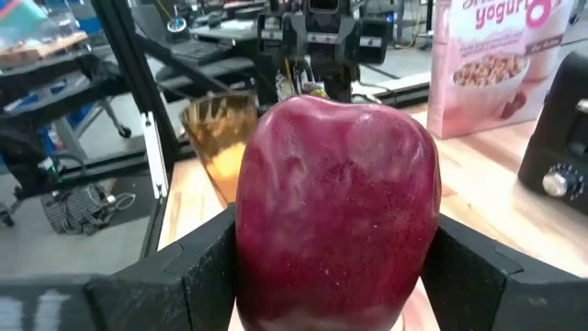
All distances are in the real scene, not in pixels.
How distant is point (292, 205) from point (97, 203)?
2756mm

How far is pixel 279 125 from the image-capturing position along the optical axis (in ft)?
0.255

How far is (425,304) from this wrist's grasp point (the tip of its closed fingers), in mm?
230

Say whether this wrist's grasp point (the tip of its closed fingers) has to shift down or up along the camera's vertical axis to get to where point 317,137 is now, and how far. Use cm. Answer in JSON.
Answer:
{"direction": "up", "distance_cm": 2.6}

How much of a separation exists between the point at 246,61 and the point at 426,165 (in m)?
1.186

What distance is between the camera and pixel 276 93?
113.8 centimetres

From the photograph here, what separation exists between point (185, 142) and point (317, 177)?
619 millimetres

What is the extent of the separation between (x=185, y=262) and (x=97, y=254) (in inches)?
94.69

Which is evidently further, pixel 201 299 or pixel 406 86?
pixel 406 86

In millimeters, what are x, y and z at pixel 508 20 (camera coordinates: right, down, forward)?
(335, -230, 461)

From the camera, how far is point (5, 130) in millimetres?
531

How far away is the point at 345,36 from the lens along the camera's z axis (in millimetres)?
415

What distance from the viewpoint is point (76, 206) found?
2.319 m

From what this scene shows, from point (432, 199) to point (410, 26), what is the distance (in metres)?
4.779

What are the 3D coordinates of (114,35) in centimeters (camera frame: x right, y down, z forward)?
(-30.0, -21.9, 49.0)

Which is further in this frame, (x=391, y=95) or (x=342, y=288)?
(x=391, y=95)

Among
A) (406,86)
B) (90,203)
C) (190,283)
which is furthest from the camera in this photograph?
(90,203)

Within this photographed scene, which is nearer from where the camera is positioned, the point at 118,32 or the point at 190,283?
the point at 190,283

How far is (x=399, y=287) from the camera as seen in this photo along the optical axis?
0.264 feet

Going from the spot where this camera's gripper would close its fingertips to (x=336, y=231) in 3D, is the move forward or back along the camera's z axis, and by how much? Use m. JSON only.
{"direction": "back", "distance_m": 0.033}

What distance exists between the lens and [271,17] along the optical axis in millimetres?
412

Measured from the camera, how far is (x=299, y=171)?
0.075m

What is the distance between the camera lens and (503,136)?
1.715 ft

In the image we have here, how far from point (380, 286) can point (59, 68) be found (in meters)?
0.708

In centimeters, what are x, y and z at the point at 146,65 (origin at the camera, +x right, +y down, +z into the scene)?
(-26.6, -18.2, 53.0)

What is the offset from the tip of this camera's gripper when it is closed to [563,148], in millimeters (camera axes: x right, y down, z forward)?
(291, -40, 221)

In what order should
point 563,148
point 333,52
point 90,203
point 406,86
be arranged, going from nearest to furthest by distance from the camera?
point 563,148, point 333,52, point 406,86, point 90,203
